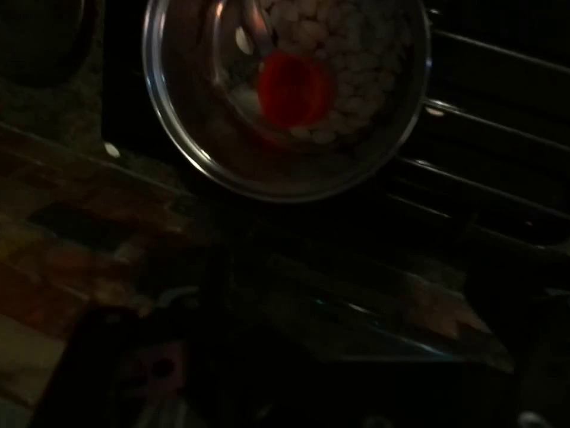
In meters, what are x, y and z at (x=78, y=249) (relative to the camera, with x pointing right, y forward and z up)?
(-0.192, 0.395, -0.033)

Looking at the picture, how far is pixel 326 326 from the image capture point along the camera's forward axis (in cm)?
34.9

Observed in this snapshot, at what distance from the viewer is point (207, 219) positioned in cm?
48.3

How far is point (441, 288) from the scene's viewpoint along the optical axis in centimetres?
47.3

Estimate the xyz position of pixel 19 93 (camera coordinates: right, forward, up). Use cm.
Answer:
(-32.2, 51.6, 14.6)

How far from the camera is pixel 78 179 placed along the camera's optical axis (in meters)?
0.487

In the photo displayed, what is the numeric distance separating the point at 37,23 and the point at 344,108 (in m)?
0.347

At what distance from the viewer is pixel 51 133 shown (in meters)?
0.530

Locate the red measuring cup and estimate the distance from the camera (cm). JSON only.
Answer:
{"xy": [295, 90], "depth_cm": 32.6}

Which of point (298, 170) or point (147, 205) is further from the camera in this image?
point (147, 205)

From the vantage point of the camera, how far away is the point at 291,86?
1.071 ft

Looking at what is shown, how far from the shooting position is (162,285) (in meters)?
0.386

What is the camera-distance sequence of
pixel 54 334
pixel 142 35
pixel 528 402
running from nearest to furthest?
pixel 528 402 < pixel 142 35 < pixel 54 334

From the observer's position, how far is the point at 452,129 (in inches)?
14.70

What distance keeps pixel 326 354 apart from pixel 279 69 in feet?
0.721

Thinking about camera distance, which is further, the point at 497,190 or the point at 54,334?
the point at 497,190

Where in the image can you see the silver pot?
(203,170)

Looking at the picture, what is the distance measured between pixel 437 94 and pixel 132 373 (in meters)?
0.332

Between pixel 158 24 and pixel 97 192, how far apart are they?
0.251 metres
